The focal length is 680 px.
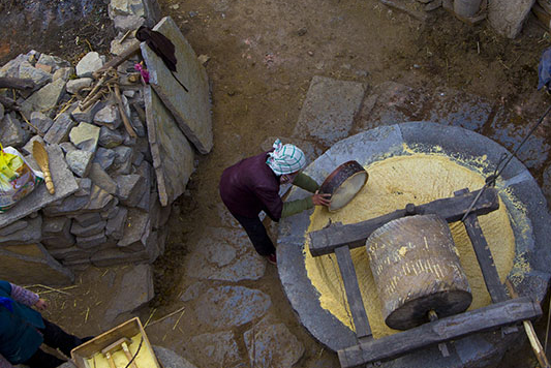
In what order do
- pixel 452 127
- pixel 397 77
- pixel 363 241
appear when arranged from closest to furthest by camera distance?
pixel 363 241
pixel 452 127
pixel 397 77

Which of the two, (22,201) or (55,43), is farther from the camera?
(55,43)

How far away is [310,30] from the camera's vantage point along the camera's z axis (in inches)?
280

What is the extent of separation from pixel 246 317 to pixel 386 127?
194cm

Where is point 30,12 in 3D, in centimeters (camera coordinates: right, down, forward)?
(-253, -178, 724)

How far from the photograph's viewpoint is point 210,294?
229 inches

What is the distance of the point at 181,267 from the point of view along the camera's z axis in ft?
19.7

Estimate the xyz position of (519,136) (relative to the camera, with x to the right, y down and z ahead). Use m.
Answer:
(2.18, -0.42, 6.00)

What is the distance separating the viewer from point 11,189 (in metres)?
5.10

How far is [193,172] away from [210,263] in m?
0.94

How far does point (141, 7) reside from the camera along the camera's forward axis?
6.56m

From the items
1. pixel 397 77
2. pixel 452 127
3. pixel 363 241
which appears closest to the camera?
pixel 363 241

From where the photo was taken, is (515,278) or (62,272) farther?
(62,272)

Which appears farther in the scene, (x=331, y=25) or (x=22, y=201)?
(x=331, y=25)

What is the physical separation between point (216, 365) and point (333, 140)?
2.27m

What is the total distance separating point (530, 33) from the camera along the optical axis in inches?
255

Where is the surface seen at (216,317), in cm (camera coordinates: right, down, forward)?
(-48, 110, 568)

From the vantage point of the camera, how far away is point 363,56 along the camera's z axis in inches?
269

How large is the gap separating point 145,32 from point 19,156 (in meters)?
1.51

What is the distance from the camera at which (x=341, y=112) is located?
21.2ft

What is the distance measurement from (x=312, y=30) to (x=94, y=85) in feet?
8.03

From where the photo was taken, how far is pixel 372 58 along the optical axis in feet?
22.4

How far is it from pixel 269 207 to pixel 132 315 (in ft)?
5.31
